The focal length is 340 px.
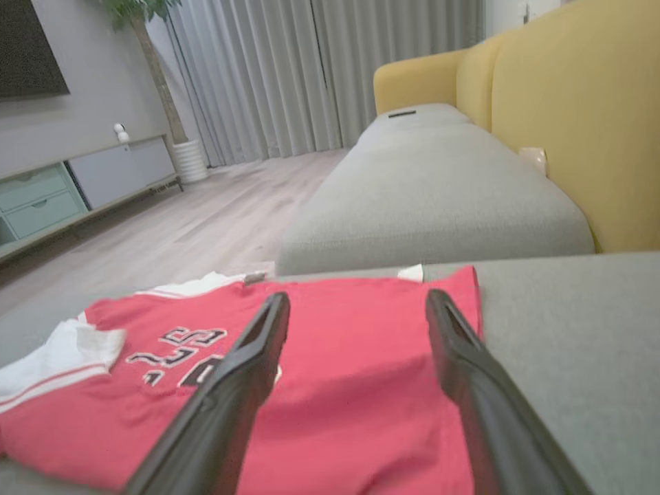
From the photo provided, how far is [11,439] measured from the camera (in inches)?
8.80

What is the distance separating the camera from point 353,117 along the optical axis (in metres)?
3.61

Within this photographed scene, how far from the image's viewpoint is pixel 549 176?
743mm

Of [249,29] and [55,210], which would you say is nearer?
[55,210]

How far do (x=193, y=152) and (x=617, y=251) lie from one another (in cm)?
344.9

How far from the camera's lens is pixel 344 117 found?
363.3cm

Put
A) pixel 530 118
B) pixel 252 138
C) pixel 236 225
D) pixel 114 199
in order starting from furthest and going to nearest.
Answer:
pixel 252 138
pixel 114 199
pixel 236 225
pixel 530 118

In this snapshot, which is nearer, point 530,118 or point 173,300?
point 173,300

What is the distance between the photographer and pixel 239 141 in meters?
3.99

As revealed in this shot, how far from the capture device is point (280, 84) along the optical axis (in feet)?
11.95

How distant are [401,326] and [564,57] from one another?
71.9 cm

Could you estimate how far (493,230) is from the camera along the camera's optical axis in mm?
531

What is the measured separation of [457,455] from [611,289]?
0.728 feet

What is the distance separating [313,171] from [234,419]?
288.5 cm

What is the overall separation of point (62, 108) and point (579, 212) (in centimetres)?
317.3

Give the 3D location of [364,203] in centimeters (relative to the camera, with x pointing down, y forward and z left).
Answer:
(-8.4, 66.6, -6.6)

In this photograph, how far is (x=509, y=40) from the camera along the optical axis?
1.17m

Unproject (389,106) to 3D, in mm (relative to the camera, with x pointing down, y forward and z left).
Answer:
(-1100, 2706, -466)

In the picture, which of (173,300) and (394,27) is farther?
(394,27)

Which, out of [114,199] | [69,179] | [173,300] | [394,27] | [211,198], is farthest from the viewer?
[394,27]

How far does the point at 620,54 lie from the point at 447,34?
126.40 inches

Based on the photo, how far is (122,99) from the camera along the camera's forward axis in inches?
119.77

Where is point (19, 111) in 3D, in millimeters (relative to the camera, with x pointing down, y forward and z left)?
(-858, 2238, 1952)
